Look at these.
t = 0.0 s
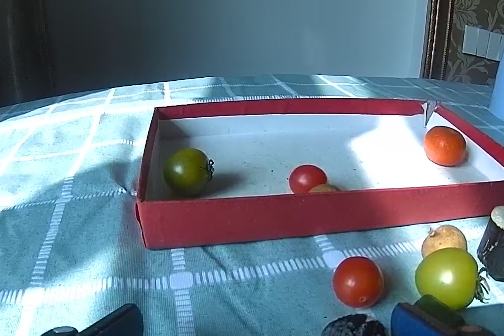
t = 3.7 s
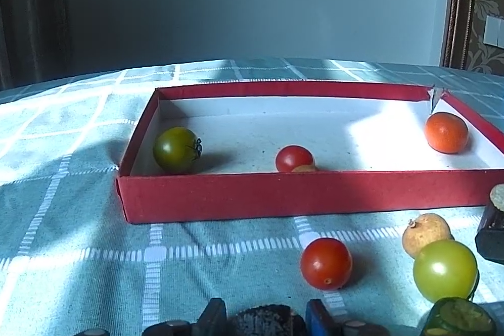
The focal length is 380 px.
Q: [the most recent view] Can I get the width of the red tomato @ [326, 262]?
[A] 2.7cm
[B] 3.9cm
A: [A] 2.7cm
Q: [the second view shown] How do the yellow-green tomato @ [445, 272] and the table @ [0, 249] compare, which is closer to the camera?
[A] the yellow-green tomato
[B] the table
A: [A] the yellow-green tomato
